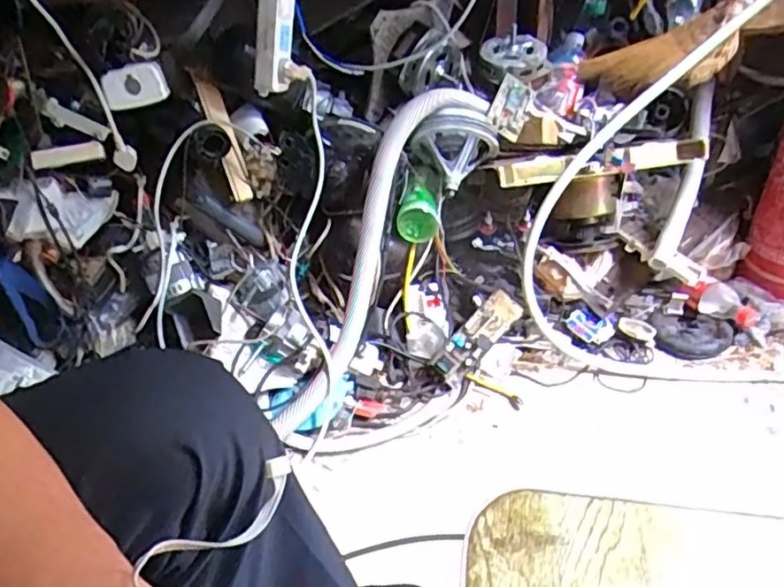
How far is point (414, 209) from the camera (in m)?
1.019
